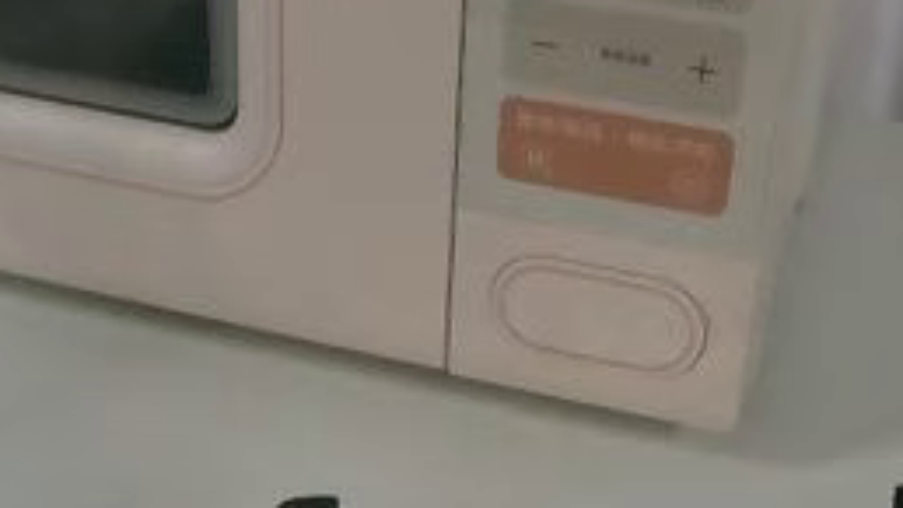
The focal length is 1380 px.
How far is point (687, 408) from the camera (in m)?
0.364
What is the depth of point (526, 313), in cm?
36.4
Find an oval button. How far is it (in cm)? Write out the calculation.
Position in the image: (572, 310)
Edge pixels: (496, 293), (705, 335)
Size in the image = √((705 − 496)² + (335 − 293)²) = 213 px
True size ≈ 5.6 cm
Distance from the camera = focal length × true size / size in the image = 1380 × 5.6 / 213 = 36.3 cm
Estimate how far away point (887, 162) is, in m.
0.554
